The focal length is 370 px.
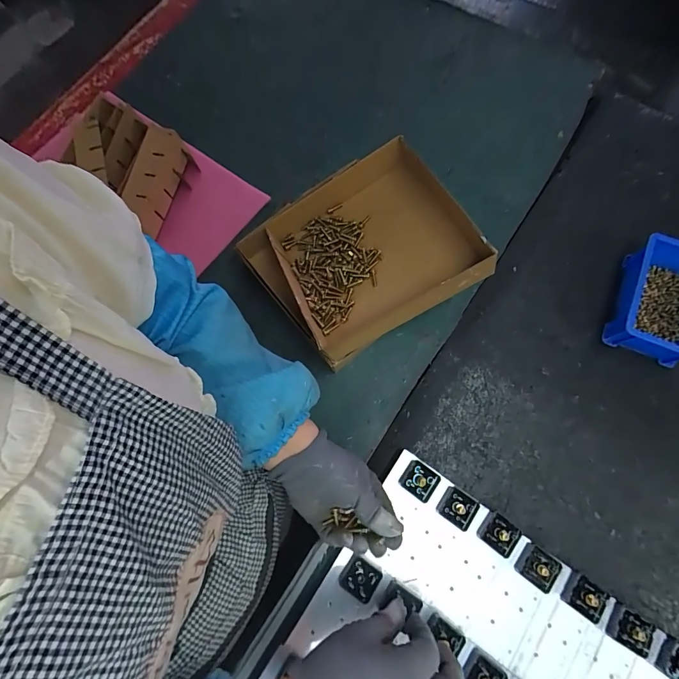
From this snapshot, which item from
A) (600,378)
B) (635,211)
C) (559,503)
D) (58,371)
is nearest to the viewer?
(58,371)

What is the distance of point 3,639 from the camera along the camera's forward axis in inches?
5.50

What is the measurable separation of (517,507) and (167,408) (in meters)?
0.423

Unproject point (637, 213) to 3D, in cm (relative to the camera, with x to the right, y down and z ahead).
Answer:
(45.8, -19.4, 56.3)

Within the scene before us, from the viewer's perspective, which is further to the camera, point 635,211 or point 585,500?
point 635,211

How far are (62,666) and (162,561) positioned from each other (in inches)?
2.13

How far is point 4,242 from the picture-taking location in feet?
0.529

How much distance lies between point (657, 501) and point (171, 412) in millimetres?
549

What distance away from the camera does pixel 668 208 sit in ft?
1.886

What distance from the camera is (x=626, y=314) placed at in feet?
1.515

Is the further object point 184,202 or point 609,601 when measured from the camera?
point 184,202

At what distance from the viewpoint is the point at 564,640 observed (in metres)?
0.383

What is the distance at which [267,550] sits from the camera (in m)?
0.355

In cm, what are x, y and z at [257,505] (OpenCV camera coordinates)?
(-8.0, 16.2, 35.7)

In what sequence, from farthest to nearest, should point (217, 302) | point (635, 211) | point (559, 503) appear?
1. point (635, 211)
2. point (559, 503)
3. point (217, 302)

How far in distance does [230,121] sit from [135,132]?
0.506 ft

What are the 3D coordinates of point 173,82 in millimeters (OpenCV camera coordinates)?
(-316, -490, 697)

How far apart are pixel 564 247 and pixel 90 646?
2.056 feet

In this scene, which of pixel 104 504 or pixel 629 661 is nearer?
pixel 104 504

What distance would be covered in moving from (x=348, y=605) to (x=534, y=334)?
1.343ft

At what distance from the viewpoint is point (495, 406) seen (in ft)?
1.553

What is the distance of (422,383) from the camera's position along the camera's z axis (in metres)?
0.489

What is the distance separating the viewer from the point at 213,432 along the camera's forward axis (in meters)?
0.244
